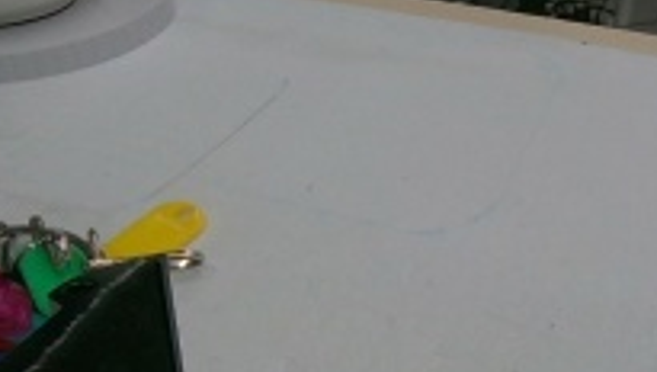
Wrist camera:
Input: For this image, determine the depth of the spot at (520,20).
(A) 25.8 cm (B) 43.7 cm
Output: B
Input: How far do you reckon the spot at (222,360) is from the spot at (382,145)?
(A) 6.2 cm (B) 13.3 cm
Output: B
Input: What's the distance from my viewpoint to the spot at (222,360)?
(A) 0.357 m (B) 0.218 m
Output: B
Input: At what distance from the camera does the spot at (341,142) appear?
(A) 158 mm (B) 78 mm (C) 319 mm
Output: C
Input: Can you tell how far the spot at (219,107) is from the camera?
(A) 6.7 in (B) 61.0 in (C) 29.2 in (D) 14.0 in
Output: D
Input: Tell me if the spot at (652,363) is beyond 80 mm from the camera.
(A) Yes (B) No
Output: A
